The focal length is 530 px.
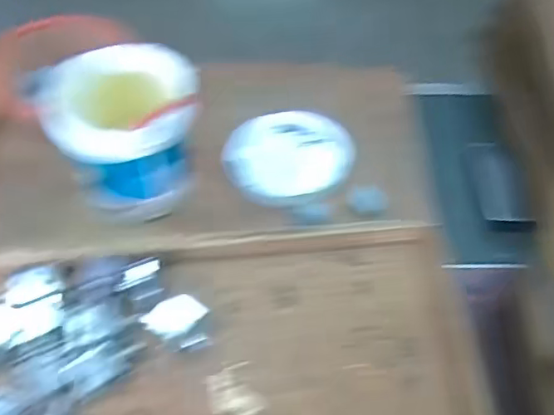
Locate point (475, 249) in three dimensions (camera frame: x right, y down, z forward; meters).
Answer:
(0.217, 0.046, 0.579)

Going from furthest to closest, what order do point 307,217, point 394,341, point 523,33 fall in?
point 523,33 → point 307,217 → point 394,341

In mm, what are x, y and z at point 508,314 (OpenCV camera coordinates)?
(236, 109, 537)

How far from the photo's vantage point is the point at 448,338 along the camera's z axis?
1.563 feet

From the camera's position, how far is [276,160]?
0.605 m

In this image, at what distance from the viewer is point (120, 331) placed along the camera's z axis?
0.463 metres

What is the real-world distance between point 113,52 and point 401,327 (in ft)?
1.212

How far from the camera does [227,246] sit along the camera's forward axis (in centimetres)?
51.7

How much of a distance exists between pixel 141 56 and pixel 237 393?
31.9 centimetres

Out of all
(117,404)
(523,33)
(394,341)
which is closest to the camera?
(117,404)

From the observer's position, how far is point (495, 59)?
2.233 feet

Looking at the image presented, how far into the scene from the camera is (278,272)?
20.38 inches

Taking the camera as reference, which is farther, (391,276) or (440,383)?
(391,276)

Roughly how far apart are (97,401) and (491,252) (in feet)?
1.361

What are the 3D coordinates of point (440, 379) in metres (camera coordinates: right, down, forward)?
(0.144, 0.151, 0.465)

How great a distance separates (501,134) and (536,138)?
5.0 cm

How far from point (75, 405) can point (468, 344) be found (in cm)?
33.8

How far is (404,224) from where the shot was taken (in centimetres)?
52.6

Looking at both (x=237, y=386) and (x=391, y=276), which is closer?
(x=237, y=386)

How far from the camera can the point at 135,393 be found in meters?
0.450

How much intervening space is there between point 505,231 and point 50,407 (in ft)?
1.582

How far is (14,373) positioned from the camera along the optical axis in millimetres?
444
